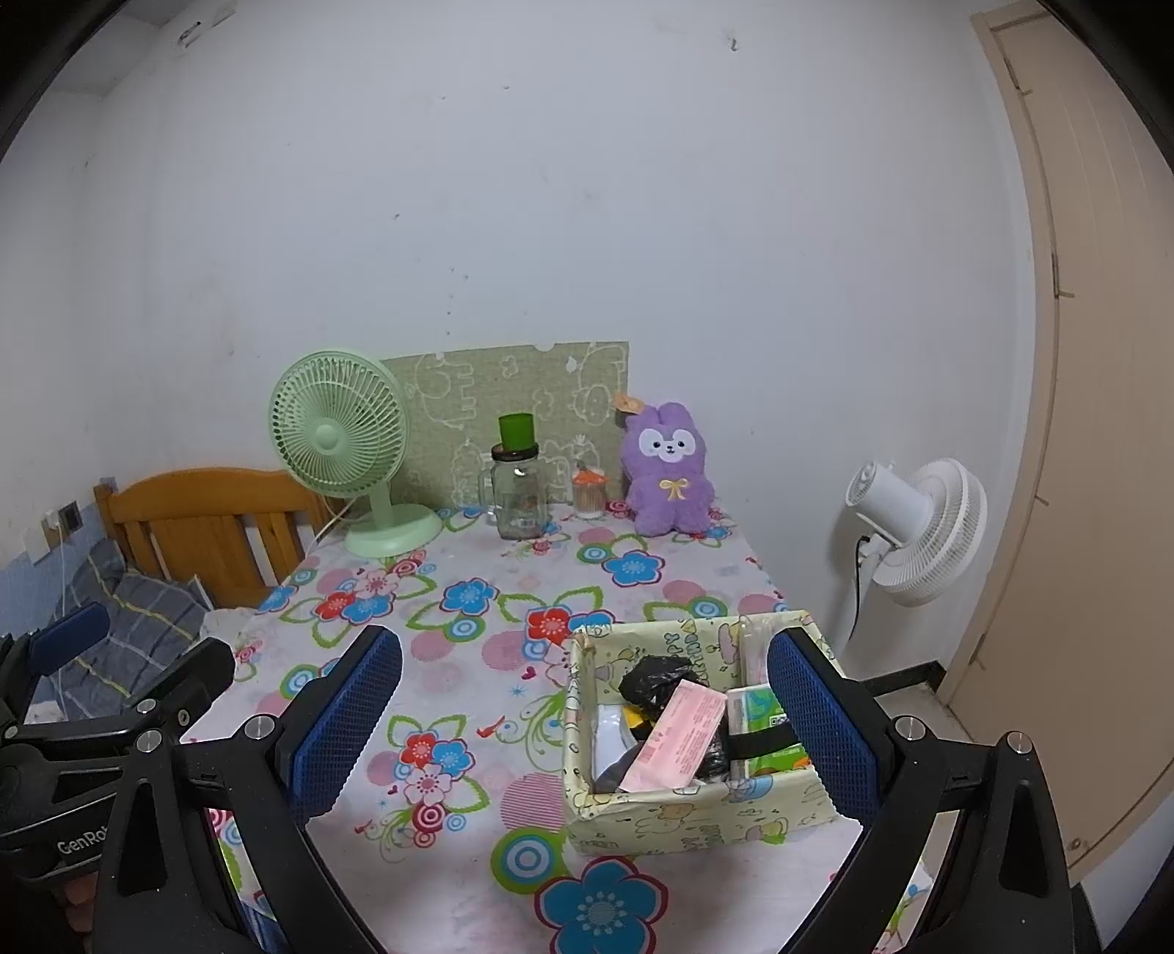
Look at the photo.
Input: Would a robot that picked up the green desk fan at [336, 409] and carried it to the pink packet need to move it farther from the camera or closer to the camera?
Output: closer
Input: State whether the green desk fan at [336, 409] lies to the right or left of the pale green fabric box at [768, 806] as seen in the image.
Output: left
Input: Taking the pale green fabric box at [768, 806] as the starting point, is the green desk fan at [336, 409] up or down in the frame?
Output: up
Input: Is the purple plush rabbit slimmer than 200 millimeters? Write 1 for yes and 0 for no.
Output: 1
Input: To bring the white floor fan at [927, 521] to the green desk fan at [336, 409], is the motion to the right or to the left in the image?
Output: left
